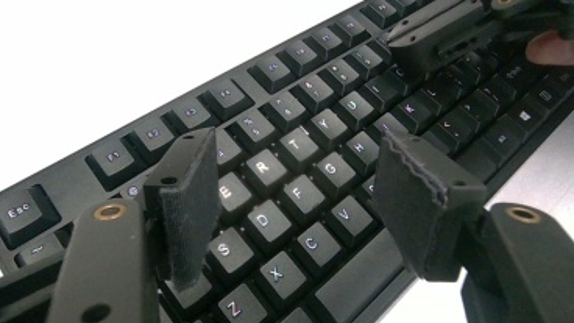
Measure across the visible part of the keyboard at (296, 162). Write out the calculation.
Real size ≈ 13.0 cm
Endpoints: (244, 63), (378, 315)
Apparent size = √((378 − 244)² + (315 − 63)²) = 285 px
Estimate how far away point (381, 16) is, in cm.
19.4
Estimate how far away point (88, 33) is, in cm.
19.1
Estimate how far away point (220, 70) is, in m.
0.190
